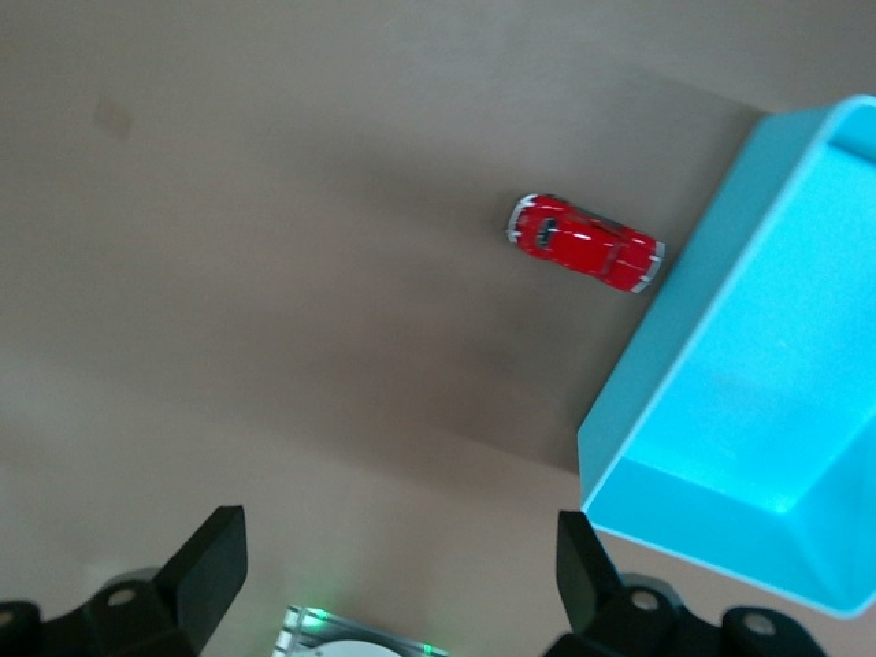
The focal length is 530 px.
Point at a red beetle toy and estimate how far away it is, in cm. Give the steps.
Pixel: (586, 242)
Endpoints: (512, 214), (657, 272)
Span in pixels = √((657 − 512)² + (272 − 214)²) = 156 px
Physical span ≈ 11.5 cm
Distance from the camera = focal length × physical span / span in pixels = 530 × 11.5 / 156 = 39.1 cm
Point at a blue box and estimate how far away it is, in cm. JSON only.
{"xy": [767, 411], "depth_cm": 45.4}
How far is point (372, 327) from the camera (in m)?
0.46
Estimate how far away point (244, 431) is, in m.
0.51
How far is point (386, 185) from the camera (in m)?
0.41
